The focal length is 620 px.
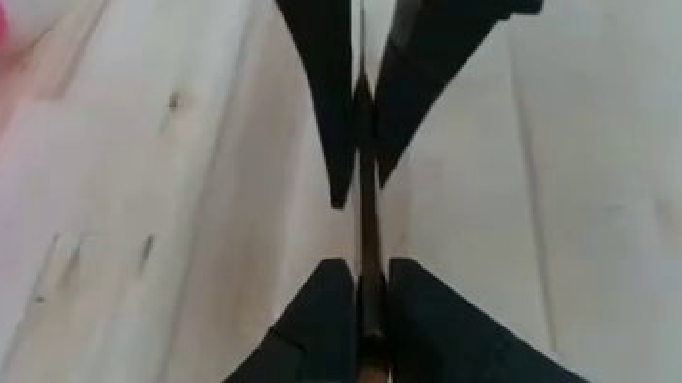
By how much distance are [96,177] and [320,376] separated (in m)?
0.210

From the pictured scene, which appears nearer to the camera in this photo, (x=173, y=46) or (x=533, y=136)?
(x=533, y=136)

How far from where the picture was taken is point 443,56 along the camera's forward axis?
160 millimetres

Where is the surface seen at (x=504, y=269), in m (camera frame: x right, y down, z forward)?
(0.056, 0.026, 0.213)

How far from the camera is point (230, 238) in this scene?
0.747ft

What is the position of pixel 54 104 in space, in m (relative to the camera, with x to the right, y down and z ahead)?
(-0.130, -0.039, 0.277)

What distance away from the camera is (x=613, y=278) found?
20.8cm

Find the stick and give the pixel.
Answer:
(370, 244)

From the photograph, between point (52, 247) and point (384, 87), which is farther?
point (52, 247)

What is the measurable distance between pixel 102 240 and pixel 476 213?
0.455 feet

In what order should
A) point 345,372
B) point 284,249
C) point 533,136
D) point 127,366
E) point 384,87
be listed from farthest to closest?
point 533,136 > point 284,249 > point 127,366 > point 384,87 > point 345,372

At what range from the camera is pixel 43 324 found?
0.210 metres

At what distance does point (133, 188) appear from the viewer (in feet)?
0.802

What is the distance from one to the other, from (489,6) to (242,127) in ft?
0.447

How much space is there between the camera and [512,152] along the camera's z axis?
0.801 feet

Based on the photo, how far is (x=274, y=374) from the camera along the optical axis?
66 millimetres

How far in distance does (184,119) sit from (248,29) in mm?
63

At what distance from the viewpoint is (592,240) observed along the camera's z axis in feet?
0.716
